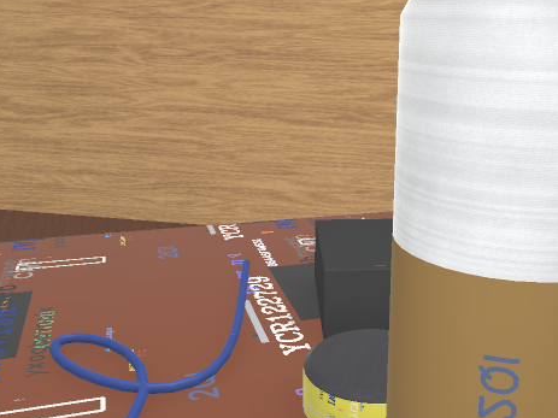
Compared to the spot at pixel (x=413, y=408), how much farther from the lens is the spot at pixel (x=333, y=355)?

177mm.

I need to know which of the spot at pixel (x=474, y=331) and the spot at pixel (x=92, y=255) is farther from the camera.

The spot at pixel (x=92, y=255).

the depth at the spot at pixel (x=381, y=340)?

435mm.

What's the depth to the spot at pixel (x=460, y=90)?

201mm.

Depth to the spot at pixel (x=491, y=163), please.

200mm.

